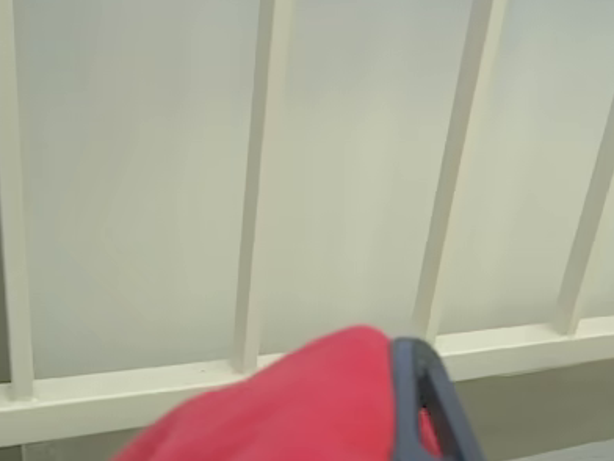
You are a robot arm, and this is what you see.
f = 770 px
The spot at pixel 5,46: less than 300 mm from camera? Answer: no
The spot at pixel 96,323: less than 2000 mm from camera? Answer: yes
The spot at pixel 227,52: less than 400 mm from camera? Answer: no
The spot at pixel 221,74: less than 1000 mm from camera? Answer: yes
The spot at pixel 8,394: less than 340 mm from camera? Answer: no
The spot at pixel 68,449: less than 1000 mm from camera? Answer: yes
